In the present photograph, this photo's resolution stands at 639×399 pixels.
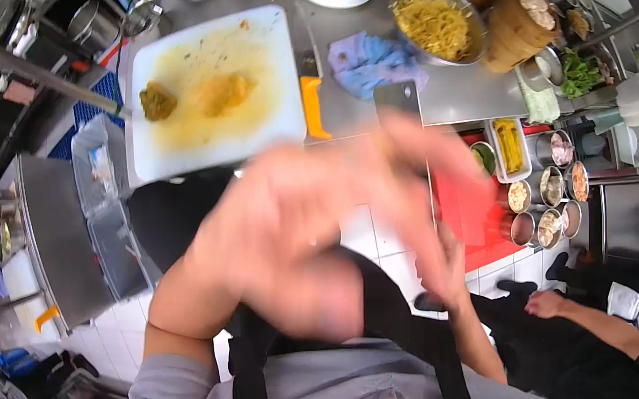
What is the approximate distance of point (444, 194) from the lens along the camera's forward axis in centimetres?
85.1

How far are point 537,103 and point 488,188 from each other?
38.6 centimetres

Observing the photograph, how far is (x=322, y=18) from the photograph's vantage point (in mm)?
526

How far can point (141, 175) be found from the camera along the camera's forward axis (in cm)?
50.1

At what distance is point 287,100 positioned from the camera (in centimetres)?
50.3

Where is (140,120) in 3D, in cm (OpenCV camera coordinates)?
(-40.5, -17.2, 49.5)

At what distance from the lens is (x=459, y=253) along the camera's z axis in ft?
1.18

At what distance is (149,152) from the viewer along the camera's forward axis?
495mm

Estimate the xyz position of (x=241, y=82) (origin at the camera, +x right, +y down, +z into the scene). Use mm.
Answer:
(-158, -231, 490)

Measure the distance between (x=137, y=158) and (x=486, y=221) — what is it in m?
1.09

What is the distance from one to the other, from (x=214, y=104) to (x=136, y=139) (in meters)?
0.21

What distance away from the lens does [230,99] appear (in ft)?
1.61

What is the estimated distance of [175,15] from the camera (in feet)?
1.71

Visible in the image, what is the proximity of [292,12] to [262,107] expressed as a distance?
0.855 ft

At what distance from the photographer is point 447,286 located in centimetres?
36.3

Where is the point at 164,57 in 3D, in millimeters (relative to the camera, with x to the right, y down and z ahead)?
(-366, -324, 492)
